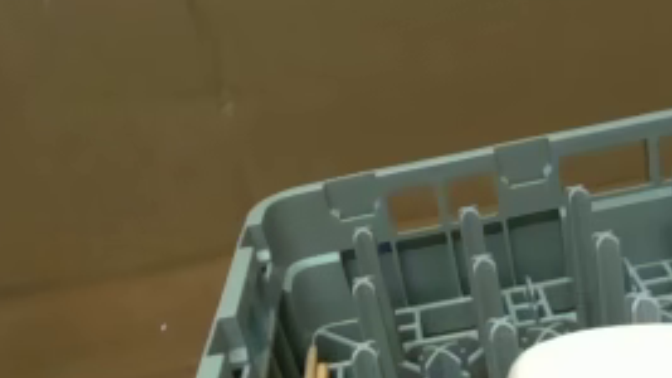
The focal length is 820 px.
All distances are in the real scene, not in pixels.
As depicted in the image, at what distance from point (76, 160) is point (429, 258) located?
1.033 ft

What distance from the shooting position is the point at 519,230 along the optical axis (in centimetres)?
44.8

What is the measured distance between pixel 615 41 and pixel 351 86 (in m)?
0.186

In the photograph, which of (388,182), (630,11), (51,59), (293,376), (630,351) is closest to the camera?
(630,351)

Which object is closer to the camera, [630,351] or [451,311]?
[630,351]

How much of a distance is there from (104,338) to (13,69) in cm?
21.1

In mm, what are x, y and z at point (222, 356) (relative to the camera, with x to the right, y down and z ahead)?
(-43, 63, 306)

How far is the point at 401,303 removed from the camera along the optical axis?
46.1 centimetres

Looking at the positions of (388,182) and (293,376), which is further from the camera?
(388,182)

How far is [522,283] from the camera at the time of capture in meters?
0.456

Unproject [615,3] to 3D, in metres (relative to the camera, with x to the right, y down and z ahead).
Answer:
(0.190, -0.125, 0.558)

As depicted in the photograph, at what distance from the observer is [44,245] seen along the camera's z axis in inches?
26.10

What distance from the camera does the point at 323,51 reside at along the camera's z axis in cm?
58.7

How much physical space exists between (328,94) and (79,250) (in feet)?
0.796

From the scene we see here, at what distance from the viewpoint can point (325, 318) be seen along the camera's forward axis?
0.457 meters

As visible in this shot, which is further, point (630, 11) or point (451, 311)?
point (630, 11)

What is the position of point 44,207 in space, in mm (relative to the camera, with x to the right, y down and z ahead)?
(-231, 16, 651)

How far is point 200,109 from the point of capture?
0.611 m

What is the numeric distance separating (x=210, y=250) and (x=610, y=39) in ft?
1.109

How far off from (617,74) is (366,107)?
0.178 metres

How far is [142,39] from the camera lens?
59.4cm

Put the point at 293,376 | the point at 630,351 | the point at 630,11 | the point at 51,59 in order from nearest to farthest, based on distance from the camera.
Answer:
the point at 630,351 < the point at 293,376 < the point at 630,11 < the point at 51,59

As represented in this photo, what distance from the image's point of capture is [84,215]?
0.650 m
